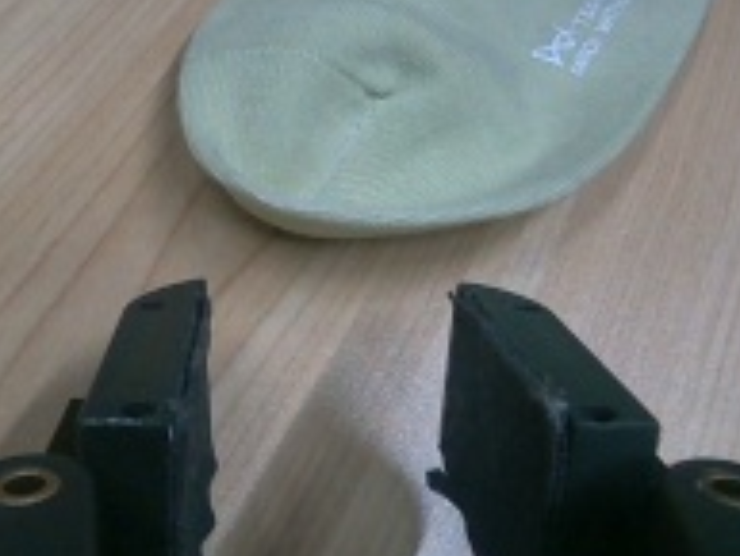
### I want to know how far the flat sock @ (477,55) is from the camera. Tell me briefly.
Depth: 15 cm.

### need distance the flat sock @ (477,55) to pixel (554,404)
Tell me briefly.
That's roughly 9 cm.

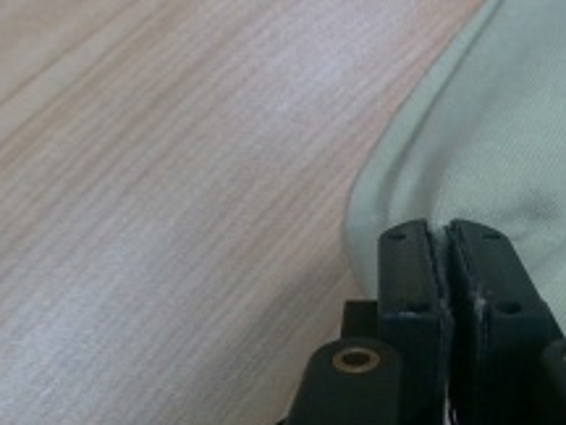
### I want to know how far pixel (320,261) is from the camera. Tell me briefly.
Depth: 12 cm.

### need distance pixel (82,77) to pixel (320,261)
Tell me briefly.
That's roughly 7 cm.

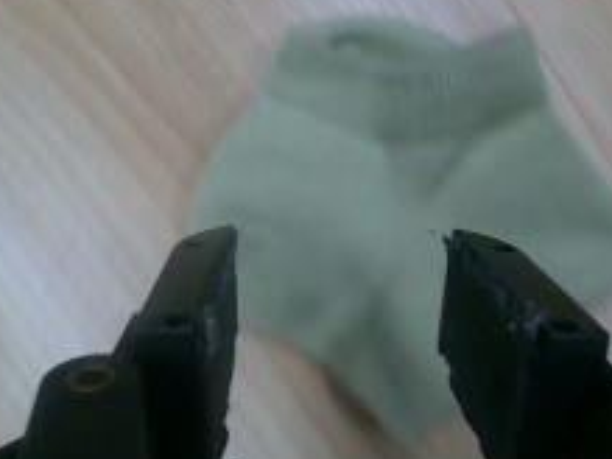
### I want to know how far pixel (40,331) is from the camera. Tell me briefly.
Depth: 15 cm.

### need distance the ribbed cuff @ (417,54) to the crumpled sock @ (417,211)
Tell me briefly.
That's roughly 4 cm.

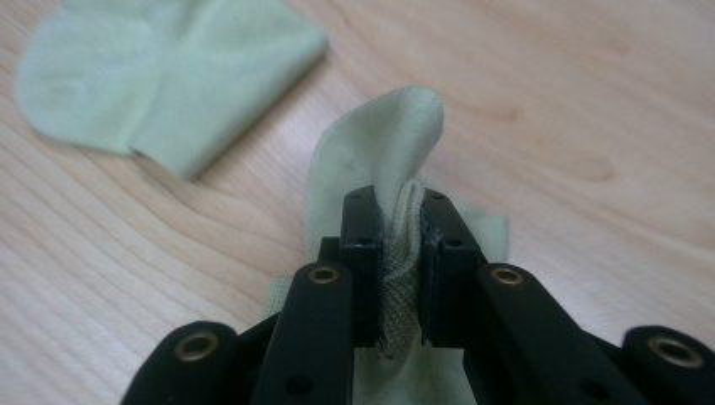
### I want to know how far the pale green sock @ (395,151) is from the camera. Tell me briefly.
Depth: 9 cm.

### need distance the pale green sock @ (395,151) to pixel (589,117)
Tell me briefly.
That's roughly 11 cm.

